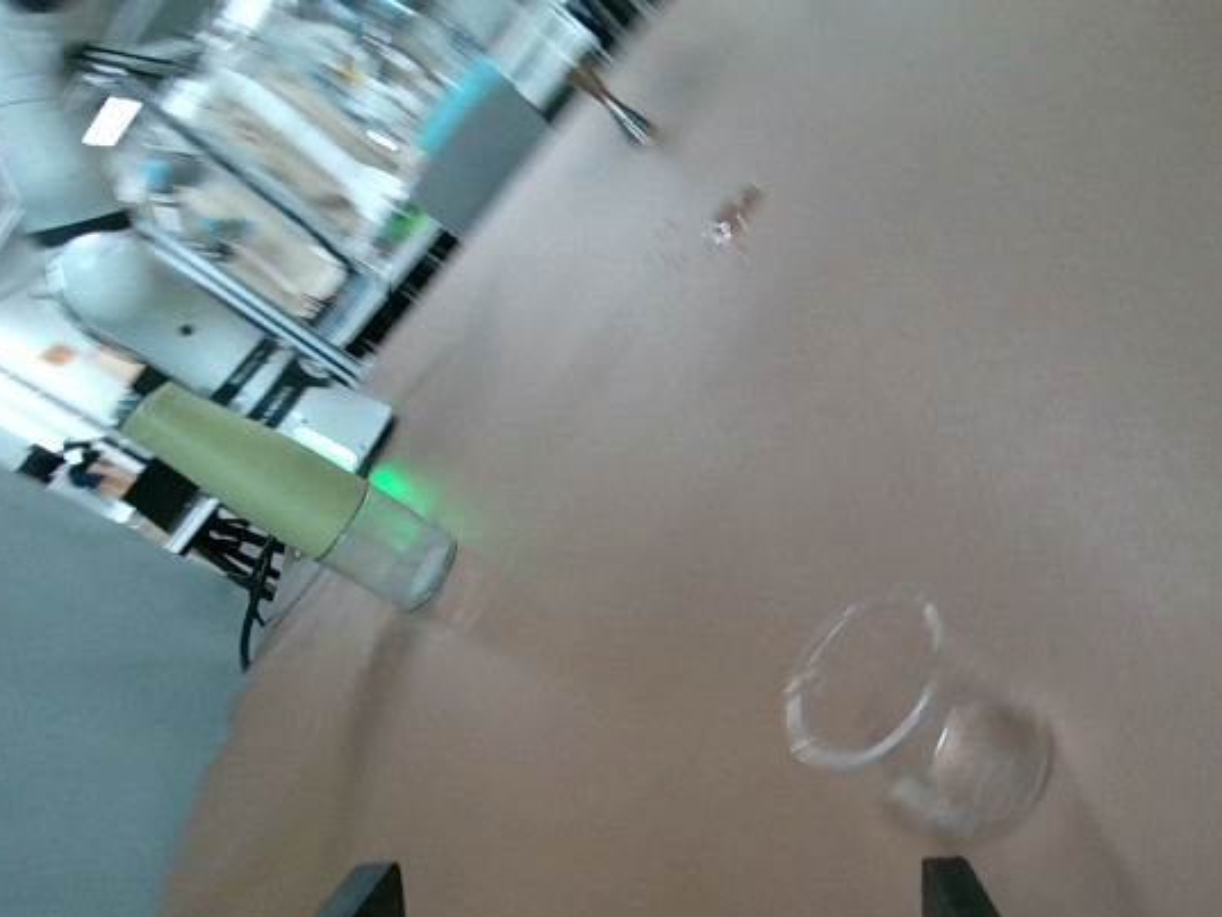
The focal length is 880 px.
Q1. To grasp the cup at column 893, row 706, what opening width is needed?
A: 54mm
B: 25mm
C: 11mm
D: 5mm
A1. A

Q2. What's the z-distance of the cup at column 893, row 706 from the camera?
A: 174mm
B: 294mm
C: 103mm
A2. B

